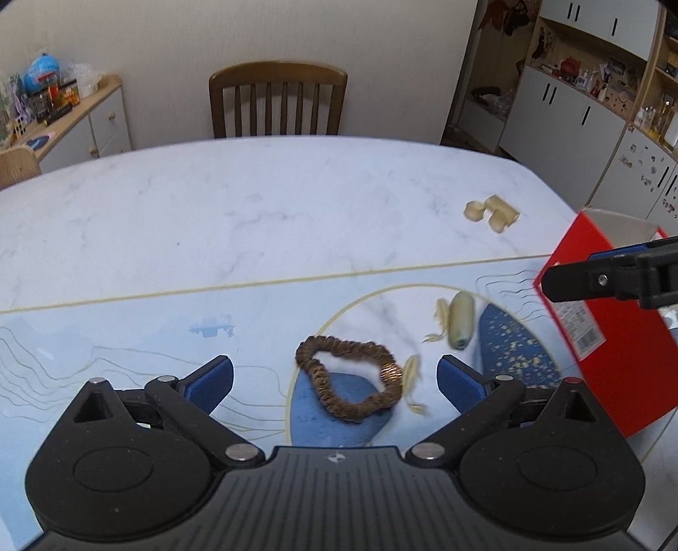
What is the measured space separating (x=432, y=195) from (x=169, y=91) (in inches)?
38.23

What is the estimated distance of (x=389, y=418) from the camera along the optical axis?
20.1 cm

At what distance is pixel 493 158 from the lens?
54.1 cm

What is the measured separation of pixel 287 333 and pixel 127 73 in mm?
1094

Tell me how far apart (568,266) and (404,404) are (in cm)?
14.2

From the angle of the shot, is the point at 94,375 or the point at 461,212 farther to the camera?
the point at 461,212

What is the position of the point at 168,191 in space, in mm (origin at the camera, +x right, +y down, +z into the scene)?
(-207, -112, 343)

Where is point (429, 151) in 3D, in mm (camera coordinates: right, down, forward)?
(162, -227, 501)

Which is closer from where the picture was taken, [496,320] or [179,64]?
[496,320]

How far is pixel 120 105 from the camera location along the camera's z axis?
2.474 ft

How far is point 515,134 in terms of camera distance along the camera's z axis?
6.695ft

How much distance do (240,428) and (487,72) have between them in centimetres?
324.4

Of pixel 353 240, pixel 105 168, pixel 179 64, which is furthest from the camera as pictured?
pixel 179 64

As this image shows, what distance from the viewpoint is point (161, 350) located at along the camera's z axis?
21.2 centimetres

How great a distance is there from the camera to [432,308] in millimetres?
272

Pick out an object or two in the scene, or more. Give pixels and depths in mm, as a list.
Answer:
- pale green capsule-shaped case (460, 320): 242 mm
- brown scrunchie (352, 382): 216 mm
- blue patterned mat (127, 339): 212 mm

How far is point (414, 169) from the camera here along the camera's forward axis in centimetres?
44.4

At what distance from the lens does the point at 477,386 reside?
10.0 cm
